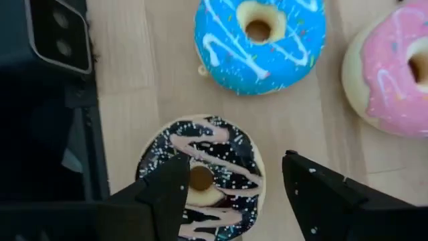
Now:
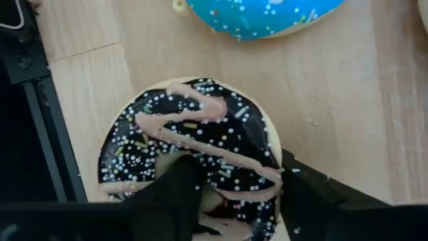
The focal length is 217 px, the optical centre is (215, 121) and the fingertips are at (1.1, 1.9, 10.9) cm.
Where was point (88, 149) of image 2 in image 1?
[118, 157]
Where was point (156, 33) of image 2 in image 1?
[180, 83]
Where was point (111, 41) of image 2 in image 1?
[148, 85]
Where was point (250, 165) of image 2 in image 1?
[242, 172]
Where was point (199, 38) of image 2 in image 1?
[210, 90]
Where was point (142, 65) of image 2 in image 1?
[168, 102]
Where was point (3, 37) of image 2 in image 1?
[70, 76]
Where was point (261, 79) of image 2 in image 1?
[249, 118]
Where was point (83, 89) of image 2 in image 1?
[121, 115]
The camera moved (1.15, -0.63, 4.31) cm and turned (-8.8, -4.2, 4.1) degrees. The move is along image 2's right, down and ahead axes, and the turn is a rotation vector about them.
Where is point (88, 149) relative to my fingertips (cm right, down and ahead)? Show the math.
In image 1: (118, 157)
Lens distortion: small
Without the rotation = (118, 157) rotated by (8.8, 4.2, -4.1) degrees = (139, 129)
Disparity in x = 139 − 88 = 51 px
Pixels from centre = 139 − 215 = -76 px
Depth = (focal length × move right − pixels from centre × move ahead) ÷ disparity = (217 × 1.15 − (-76) × 4.31) ÷ 51 = (249.55 − (-327.56)) ÷ 51 = 577.11 ÷ 51 = 11.3 cm
Right of the camera = (x − centre x) × depth ÷ focal length = (88 − 215) × 11.3 ÷ 217 = -6.6 cm
Down from the camera = (y − centre y) × depth ÷ focal length = (149 − 121) × 11.3 ÷ 217 = 1.5 cm
From the fingertips = (right, down, depth) − fingertips = (-6.6, 1.5, 11.3) − (1.1, 1.9, 10.9) = (-7.7, -0.4, 0.4) cm
Between the fingers? no
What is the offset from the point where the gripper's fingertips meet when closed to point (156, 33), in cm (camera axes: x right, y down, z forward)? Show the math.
In image 1: (180, 83)
Lens distortion: small
Without the rotation = (180, 83) rotated by (8.8, 4.2, -4.1) degrees = (191, 50)
Disparity in x = 191 − 156 = 35 px
Pixels from centre = 191 − 215 = -24 px
Depth = (focal length × move right − pixels from centre × move ahead) ÷ disparity = (217 × 1.15 − (-24) × 4.31) ÷ 35 = (249.55 − (-103.44)) ÷ 35 = 352.99 ÷ 35 = 10.1 cm
Right of the camera = (x − centre x) × depth ÷ focal length = (156 − 215) × 10.1 ÷ 217 = -2.7 cm
Down from the camera = (y − centre y) × depth ÷ focal length = (33 − 121) × 10.1 ÷ 217 = -4.1 cm
From the fingertips = (right, down, depth) − fingertips = (-2.7, -4.1, 10.1) − (1.1, 1.9, 10.9) = (-3.8, -6.0, -0.8) cm
Between the fingers? no
